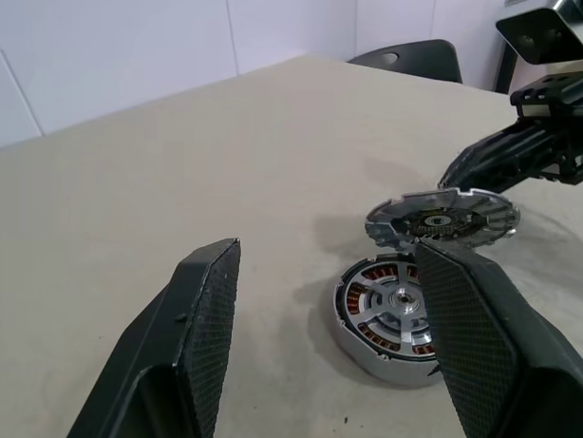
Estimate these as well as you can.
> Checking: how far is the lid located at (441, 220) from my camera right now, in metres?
roughly 0.235 metres
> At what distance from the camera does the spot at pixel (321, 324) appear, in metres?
roughly 0.251 metres
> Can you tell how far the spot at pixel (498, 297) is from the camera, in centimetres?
roughly 6.8 centimetres
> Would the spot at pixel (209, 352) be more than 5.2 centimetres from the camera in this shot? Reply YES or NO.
YES
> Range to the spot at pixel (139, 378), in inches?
roughly 2.3 inches
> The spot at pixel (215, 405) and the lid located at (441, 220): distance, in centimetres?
roughly 19.6 centimetres
